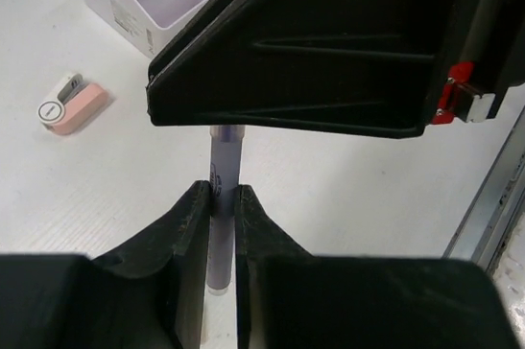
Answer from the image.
**lateral delta fingertips to the greyish pen near (x=223, y=152)**
right 0.1 cm

**what's the forward distance to the white box near (x=129, y=18) from the fingertips along the gripper's pointing direction
A) 13.8 cm B) 3.8 cm C) 7.2 cm D) 26.3 cm**
D

**Looking at the image, how far left or right of the fingertips is the white box near (x=129, y=18)?
A) left 10.4 cm B) right 10.4 cm**
A

**Measure how far the pink block near (x=76, y=107) is from the gripper's fingertips.
A) 26.8 cm B) 41.3 cm**
A

